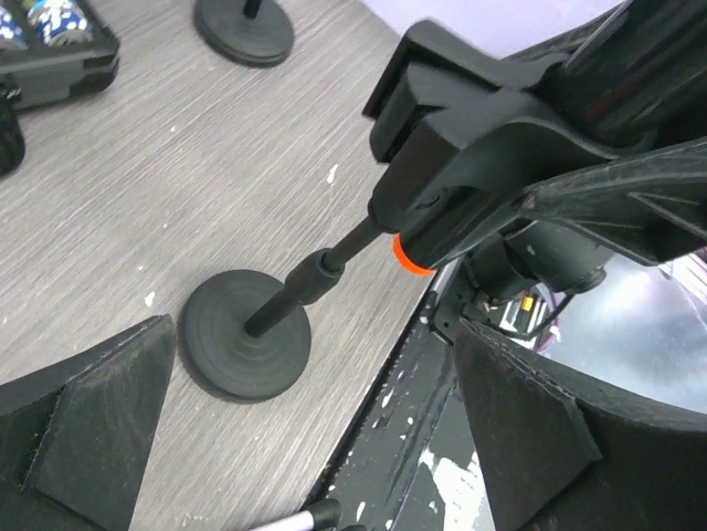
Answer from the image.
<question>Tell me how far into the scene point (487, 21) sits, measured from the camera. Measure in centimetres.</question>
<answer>64.6</answer>
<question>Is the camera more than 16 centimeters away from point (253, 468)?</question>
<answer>yes</answer>
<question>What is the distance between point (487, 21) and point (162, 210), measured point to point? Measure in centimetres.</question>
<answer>50.4</answer>
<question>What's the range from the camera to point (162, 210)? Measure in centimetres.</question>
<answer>40.1</answer>
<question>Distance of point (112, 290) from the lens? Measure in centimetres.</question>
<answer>35.5</answer>
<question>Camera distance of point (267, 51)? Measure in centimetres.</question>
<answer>51.7</answer>
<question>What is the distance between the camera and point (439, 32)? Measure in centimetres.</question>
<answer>15.6</answer>
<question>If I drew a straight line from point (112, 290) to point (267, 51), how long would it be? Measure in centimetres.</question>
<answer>31.5</answer>
